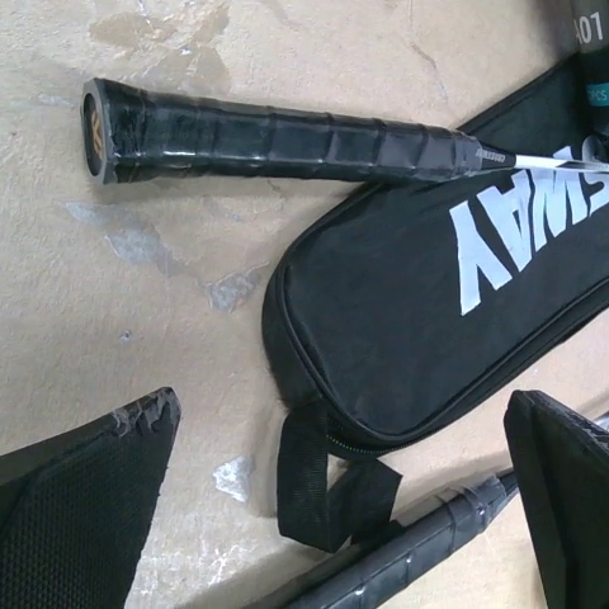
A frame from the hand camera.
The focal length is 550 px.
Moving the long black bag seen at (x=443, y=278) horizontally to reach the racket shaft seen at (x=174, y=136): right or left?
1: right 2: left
2
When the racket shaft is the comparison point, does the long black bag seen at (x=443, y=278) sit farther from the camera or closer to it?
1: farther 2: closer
1
